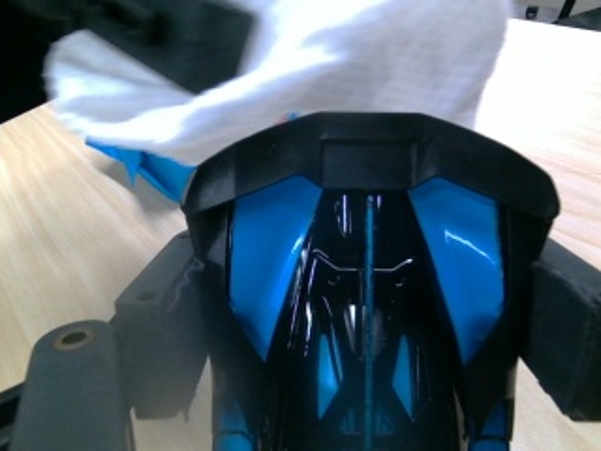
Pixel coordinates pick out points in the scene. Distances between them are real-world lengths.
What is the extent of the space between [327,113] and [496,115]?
0.273m

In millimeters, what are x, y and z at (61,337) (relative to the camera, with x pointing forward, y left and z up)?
(63, 36, -17)

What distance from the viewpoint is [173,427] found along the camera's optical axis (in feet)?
0.609

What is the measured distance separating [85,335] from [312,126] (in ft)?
0.161

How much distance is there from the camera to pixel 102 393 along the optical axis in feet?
0.170

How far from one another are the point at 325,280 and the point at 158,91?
0.227 feet

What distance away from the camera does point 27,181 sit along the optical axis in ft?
1.190

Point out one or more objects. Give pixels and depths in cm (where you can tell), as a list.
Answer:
- mouse (369, 273): 7.3 cm
- cloth (297, 57)

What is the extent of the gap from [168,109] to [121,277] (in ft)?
0.596

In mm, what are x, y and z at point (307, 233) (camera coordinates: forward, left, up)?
(74, -1, -2)

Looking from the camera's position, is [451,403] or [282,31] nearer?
[451,403]

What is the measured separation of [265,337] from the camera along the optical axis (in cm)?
7.2

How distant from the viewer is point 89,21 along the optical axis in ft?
0.333

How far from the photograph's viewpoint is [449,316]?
7.1 centimetres

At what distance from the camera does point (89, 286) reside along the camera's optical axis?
259 millimetres

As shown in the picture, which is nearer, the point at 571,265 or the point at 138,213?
the point at 571,265

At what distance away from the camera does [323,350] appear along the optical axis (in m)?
0.075

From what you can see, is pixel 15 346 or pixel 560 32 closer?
pixel 15 346
